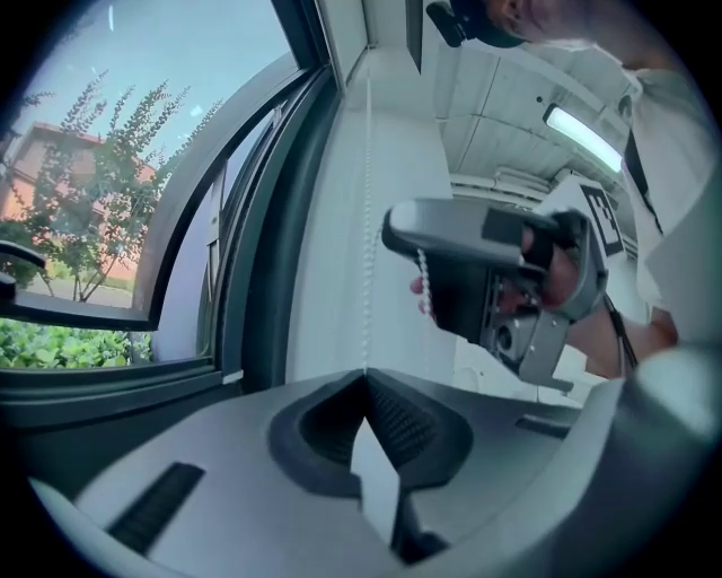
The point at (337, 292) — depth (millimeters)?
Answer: 232
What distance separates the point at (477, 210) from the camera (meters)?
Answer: 0.081
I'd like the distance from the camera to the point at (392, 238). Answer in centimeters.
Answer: 11.1
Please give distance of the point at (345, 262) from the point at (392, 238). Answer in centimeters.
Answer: 13.4
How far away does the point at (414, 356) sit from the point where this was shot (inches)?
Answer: 8.1
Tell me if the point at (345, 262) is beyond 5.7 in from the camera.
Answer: Yes
